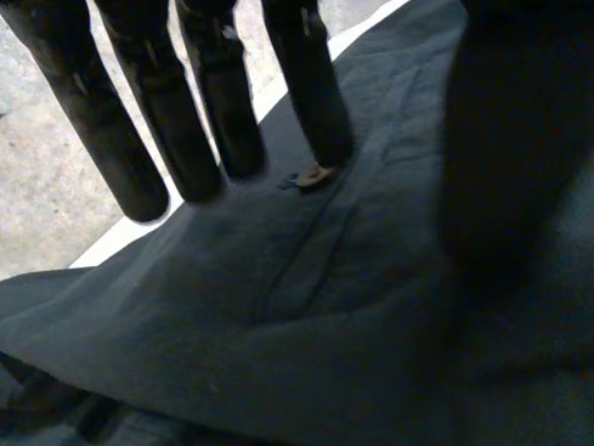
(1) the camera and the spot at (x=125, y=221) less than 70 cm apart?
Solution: Yep.
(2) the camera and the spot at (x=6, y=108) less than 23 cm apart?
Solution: Nope.
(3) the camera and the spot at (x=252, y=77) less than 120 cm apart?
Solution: Yep.
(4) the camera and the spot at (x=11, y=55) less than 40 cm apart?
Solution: Nope.
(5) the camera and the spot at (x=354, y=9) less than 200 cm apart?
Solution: Yep.
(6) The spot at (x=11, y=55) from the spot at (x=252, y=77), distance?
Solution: 37.1 cm.
